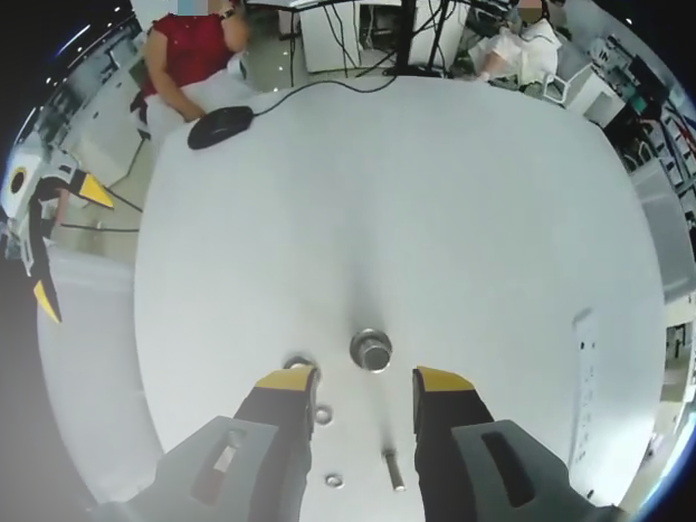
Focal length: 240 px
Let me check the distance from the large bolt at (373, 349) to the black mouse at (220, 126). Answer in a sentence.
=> The black mouse at (220, 126) lies at a distance from the large bolt at (373, 349) of about 0.342 metres.
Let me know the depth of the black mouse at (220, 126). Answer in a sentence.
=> The z-distance from the camera to the black mouse at (220, 126) is 0.265 metres.
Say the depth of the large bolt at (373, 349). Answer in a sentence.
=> The estimated depth of the large bolt at (373, 349) from the camera is 0.142 metres.
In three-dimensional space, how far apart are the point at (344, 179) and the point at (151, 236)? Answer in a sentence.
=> From the point at (344, 179) to the point at (151, 236) it is 0.280 metres.
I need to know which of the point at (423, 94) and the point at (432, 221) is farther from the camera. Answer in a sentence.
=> Between the point at (423, 94) and the point at (432, 221), the more distant from the lens is the point at (423, 94).
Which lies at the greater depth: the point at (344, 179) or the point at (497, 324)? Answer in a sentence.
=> Comparing the point at (344, 179) with the point at (497, 324), the object at greater depth is the point at (344, 179).
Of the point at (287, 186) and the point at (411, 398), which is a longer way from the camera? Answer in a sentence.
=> Of the point at (287, 186) and the point at (411, 398), the one farther from the camera is the point at (287, 186).
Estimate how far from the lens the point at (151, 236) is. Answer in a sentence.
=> From where the picture was taken, the point at (151, 236) is about 0.249 metres away.
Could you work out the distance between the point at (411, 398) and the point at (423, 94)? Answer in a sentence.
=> The segment joining the point at (411, 398) and the point at (423, 94) has a length of 0.419 metres.
